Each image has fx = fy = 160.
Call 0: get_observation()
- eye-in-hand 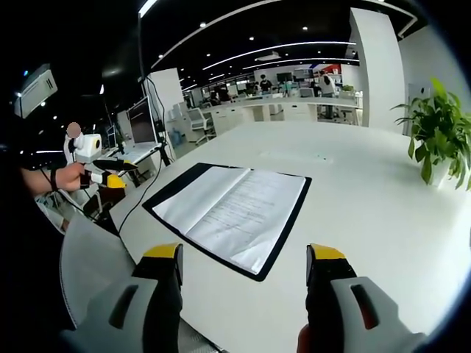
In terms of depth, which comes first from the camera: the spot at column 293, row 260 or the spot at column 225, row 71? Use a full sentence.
The nearer to the camera, of the spot at column 293, row 260 and the spot at column 225, row 71, is the spot at column 293, row 260.
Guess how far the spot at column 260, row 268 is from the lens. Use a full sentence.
Along the camera's viewing axis, the spot at column 260, row 268 is 228 mm out.
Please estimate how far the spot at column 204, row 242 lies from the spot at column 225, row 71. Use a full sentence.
Between the spot at column 204, row 242 and the spot at column 225, row 71, the distance is 6340 mm.
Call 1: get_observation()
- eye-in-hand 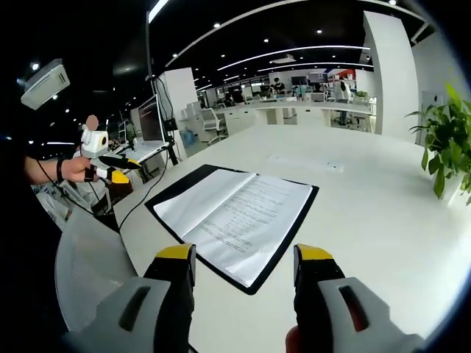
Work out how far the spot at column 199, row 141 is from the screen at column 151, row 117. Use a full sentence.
The Euclidean distance from the spot at column 199, row 141 to the screen at column 151, row 117 measures 3443 mm.
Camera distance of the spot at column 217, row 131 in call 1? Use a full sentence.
Along the camera's viewing axis, the spot at column 217, row 131 in call 1 is 3346 mm out.
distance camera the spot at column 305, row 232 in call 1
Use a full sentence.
Relative to the camera, the spot at column 305, row 232 in call 1 sits at a depth of 275 mm.
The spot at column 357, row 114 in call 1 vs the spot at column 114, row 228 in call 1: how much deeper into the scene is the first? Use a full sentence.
The front-to-back separation from the spot at column 114, row 228 in call 1 back to the spot at column 357, row 114 in call 1 is 2383 mm.
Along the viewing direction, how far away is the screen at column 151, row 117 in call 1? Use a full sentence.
Relative to the camera, the screen at column 151, row 117 in call 1 sits at a depth of 637 mm.
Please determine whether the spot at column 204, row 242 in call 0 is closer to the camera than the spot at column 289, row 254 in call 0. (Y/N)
N
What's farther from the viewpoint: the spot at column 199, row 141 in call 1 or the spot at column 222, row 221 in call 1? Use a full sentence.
In terms of distance to the camera, between the spot at column 199, row 141 in call 1 and the spot at column 222, row 221 in call 1 the larger belongs to the spot at column 199, row 141 in call 1.
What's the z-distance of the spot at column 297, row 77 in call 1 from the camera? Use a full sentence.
The image puts the spot at column 297, row 77 in call 1 at a depth of 4627 mm.
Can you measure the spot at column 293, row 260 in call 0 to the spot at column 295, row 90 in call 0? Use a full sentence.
The segment joining the spot at column 293, row 260 in call 0 and the spot at column 295, row 90 in call 0 has a length of 3612 mm.
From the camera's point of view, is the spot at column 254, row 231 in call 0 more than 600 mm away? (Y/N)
N
